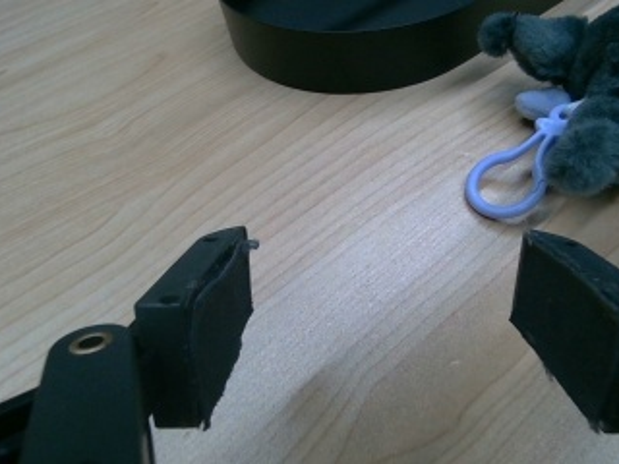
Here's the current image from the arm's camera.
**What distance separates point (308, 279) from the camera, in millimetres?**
145 mm

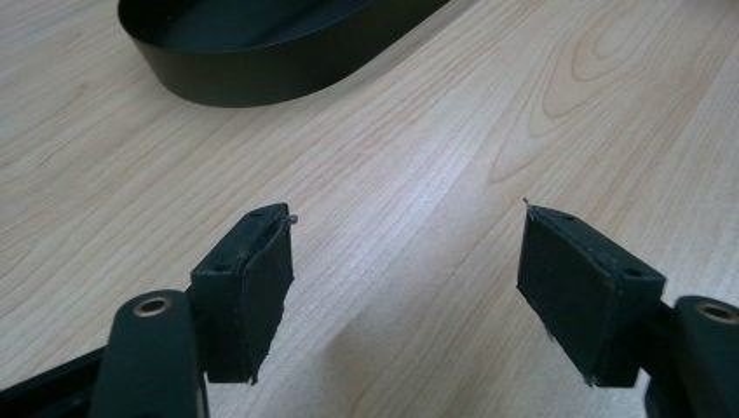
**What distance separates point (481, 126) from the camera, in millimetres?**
168 mm

